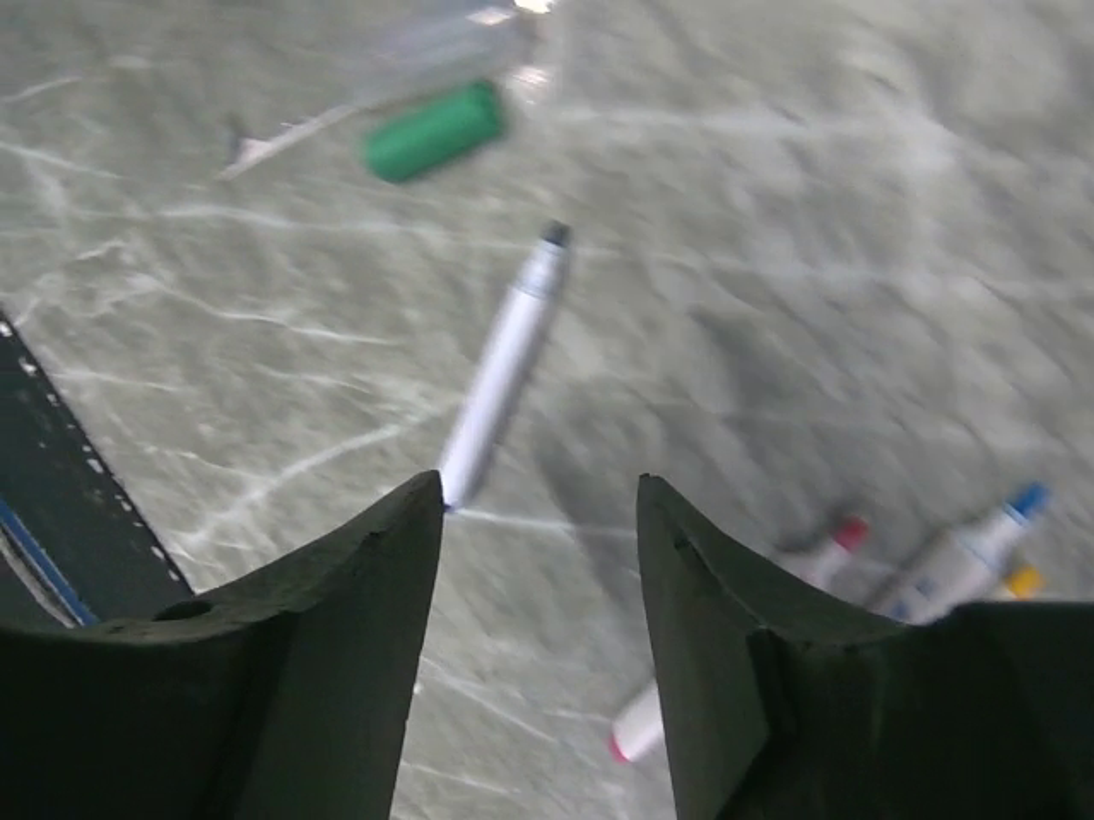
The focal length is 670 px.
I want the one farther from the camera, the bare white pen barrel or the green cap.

The bare white pen barrel.

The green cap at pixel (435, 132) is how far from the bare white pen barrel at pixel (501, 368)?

About 59 millimeters.

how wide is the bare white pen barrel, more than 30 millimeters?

No.

